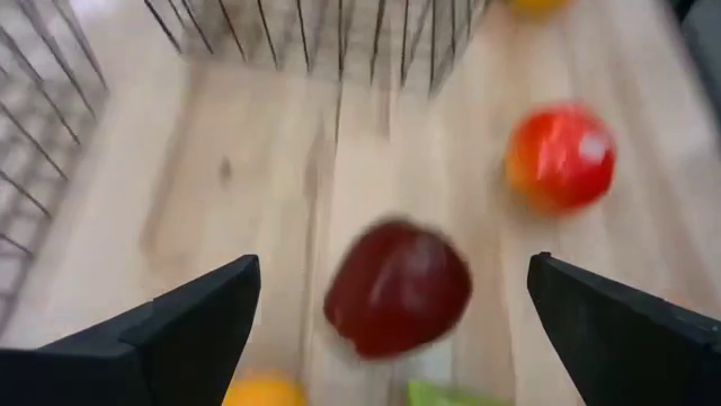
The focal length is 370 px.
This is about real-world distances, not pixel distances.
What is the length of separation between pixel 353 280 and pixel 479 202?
0.14 metres

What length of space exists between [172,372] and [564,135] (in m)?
0.26

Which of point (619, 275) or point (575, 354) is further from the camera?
point (619, 275)

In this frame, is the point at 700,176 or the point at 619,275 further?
the point at 700,176

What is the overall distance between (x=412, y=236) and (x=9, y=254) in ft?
0.86

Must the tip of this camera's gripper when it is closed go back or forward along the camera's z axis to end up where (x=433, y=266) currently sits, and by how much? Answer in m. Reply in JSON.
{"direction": "forward", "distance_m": 0.087}

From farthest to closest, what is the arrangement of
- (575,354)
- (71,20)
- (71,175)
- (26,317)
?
(71,20), (71,175), (26,317), (575,354)

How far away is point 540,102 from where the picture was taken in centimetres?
33.4

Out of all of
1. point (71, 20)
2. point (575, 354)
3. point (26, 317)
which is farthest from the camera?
point (71, 20)

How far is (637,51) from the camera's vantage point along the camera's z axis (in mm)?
374

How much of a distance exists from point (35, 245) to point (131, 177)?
7.2cm

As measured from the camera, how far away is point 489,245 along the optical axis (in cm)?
27.4

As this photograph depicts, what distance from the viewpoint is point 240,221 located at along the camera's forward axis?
0.858ft

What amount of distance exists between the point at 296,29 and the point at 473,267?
26.4 cm

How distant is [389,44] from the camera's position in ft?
1.12

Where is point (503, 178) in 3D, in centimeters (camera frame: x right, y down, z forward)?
(11.4, -2.3, 29.7)

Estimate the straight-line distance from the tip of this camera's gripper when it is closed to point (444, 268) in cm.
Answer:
9.7

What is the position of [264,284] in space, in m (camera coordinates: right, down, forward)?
(-0.067, 0.053, 0.246)

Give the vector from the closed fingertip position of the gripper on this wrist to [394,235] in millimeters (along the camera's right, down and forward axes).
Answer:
(7, -3, 94)

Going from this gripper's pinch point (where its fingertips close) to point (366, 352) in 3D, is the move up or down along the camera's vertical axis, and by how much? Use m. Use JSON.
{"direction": "down", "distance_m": 0.063}

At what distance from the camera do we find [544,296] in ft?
0.33

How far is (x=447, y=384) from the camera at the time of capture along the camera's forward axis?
233 millimetres

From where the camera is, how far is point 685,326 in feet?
0.21

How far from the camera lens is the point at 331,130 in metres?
0.30

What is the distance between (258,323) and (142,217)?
4.43 inches

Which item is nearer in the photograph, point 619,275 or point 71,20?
point 619,275

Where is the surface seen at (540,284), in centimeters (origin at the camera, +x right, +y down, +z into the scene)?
(4.9, 2.2, 10.1)
